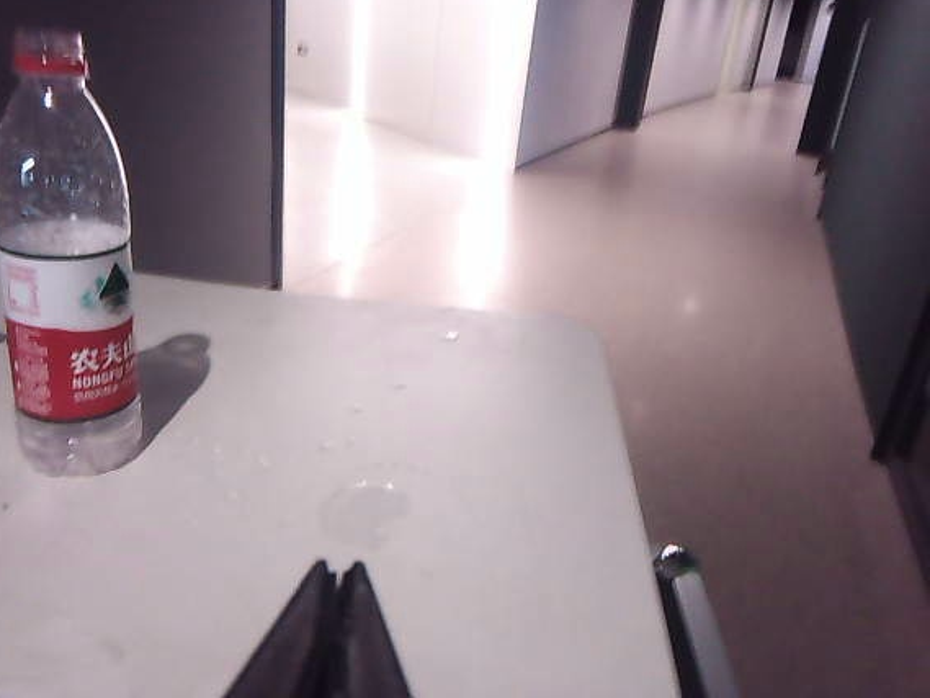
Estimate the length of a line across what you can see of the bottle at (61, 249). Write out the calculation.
True size ~ 22.9 cm
Opposite edges: (49, 32), (75, 472)
Apparent size = sqrt((75 - 49)**2 + (472 - 32)**2) = 441 px
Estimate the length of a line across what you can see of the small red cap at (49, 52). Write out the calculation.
True size ~ 2.1 cm
Opposite edges: (49, 30), (49, 74)
Apparent size = 74 - 30 = 44 px
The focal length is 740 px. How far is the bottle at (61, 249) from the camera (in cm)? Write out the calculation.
Distance = focal length * true size / apparent size = 740 * 22.9 / 441 = 38.4 cm
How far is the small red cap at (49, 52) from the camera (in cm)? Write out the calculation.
Distance = focal length * true size / apparent size = 740 * 2.1 / 44 = 35.3 cm
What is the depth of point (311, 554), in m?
0.370
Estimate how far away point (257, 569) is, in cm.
35.7
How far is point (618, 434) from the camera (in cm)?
50.8
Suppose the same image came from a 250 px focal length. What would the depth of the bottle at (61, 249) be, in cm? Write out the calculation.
Distance = focal length * true size / apparent size = 250 * 22.9 / 441 = 13.0 cm
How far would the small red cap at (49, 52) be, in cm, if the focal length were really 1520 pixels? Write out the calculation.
Distance = focal length * true size / apparent size = 1520 * 2.1 / 44 = 72.5 cm
